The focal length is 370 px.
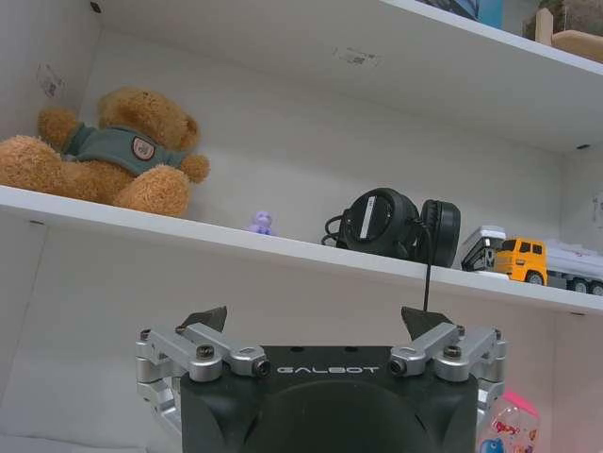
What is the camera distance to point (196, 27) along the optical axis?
578mm

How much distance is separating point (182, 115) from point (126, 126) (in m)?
0.091

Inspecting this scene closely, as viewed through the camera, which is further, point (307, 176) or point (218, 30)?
point (307, 176)

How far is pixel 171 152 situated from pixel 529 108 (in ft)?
2.030

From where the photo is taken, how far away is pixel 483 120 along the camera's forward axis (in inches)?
28.38

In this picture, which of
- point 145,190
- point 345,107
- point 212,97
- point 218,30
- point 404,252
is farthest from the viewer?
point 345,107

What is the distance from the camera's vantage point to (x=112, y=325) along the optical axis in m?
0.571

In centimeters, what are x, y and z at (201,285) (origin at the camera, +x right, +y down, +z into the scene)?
(-15.8, 9.2, 60.7)

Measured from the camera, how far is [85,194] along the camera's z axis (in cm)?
44.0

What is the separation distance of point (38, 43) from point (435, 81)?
58.1 cm

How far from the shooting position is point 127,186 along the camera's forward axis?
44.6cm

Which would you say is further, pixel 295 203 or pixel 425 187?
pixel 425 187

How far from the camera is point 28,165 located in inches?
14.37

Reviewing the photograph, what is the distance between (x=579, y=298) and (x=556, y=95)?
344mm

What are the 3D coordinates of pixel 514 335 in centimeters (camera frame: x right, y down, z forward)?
(43.5, 21.2, 73.0)

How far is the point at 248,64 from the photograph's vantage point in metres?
0.658

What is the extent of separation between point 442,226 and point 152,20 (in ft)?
1.770

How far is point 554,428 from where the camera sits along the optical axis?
0.720 meters

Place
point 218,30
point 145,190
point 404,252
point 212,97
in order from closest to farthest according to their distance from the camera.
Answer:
point 145,190 → point 404,252 → point 218,30 → point 212,97

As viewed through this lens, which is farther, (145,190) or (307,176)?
(307,176)

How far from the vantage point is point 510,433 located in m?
0.597

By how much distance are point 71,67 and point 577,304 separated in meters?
0.783

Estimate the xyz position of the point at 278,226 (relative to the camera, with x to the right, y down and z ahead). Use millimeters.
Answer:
(-33, -4, 650)
